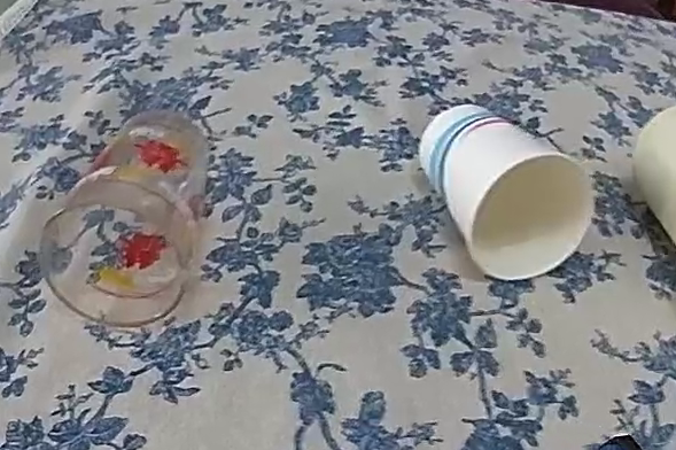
(1) Want the white paper cup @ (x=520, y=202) farther from the image centre? Push it from which side, left or right?
Solution: left
(2) If this photo were flipped top to bottom, which half would the white paper cup appear in, left or right?
Solution: right
